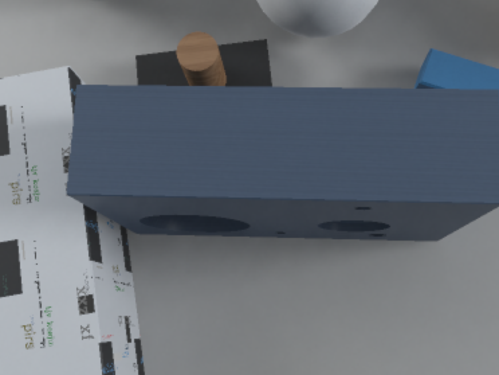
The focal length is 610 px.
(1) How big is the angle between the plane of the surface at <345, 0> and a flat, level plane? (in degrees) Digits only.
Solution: 63
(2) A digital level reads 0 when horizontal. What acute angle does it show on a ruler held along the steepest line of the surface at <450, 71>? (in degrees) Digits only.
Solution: 0
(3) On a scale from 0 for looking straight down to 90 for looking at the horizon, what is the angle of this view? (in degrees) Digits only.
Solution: 13
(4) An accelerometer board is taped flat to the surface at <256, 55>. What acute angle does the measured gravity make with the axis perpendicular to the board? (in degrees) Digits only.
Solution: 0
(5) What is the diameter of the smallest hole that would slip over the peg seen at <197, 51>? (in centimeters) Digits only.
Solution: 2.0
